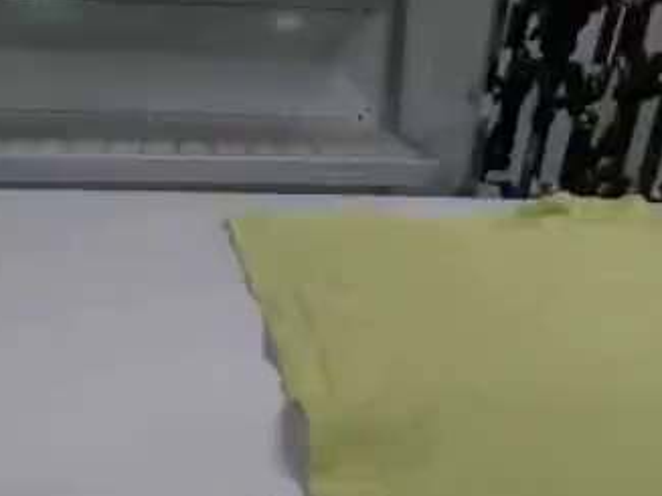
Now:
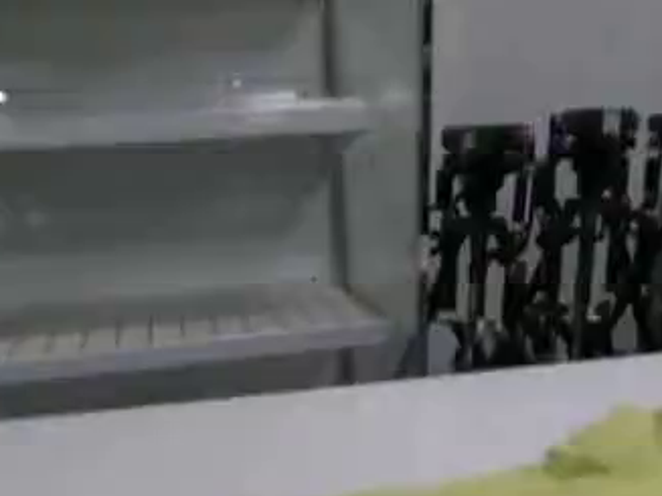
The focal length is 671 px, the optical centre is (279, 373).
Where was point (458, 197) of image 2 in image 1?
[533, 35]
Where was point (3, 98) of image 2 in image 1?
out of view
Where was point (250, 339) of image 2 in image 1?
[285, 163]
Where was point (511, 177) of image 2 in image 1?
[597, 14]
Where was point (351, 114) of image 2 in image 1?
out of view
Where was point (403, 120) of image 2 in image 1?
out of view
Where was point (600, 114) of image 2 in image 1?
out of view
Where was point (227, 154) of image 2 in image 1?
out of view
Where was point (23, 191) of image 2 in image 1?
out of view
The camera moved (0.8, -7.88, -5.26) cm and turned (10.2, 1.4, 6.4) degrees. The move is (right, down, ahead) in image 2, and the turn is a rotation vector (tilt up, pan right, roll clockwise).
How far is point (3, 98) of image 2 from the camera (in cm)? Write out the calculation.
Match in image 1: out of view, so can't triangulate
Depth ≈ 132.0 cm
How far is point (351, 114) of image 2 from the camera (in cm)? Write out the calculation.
Match in image 1: out of view, so can't triangulate
Depth ≈ 109.5 cm
